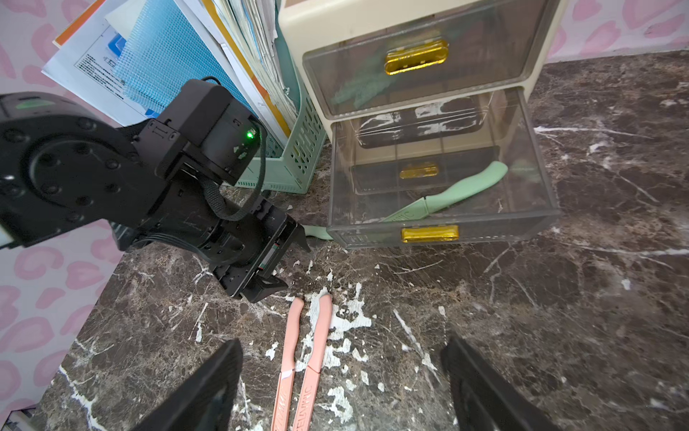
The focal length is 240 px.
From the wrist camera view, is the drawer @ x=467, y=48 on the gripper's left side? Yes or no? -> No.
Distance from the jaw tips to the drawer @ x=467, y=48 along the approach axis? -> Roughly 6.6in.
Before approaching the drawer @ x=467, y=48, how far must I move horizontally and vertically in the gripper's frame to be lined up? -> 3.9in to the right / 4.5in up.
